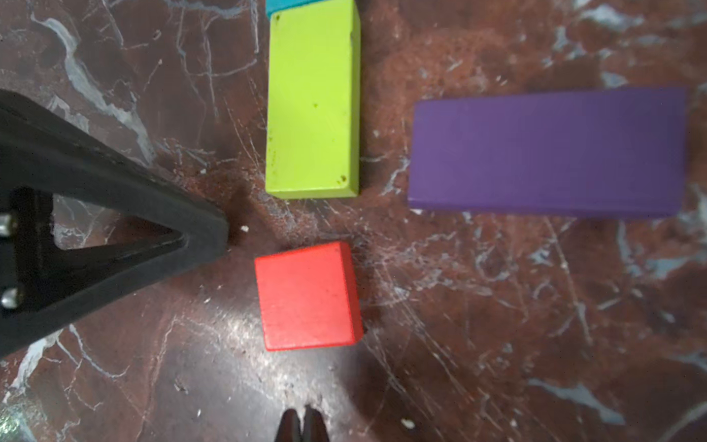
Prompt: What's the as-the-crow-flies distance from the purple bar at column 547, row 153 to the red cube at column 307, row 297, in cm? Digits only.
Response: 7.5

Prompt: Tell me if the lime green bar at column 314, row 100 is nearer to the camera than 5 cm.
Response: No.

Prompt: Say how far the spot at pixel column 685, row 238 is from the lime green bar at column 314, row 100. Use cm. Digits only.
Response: 10.7

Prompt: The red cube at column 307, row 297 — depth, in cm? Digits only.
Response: 10.7

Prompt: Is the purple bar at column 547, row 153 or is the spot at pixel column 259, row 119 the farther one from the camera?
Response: spot at pixel column 259, row 119

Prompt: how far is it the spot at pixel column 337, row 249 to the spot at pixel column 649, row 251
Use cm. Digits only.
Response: 8.3

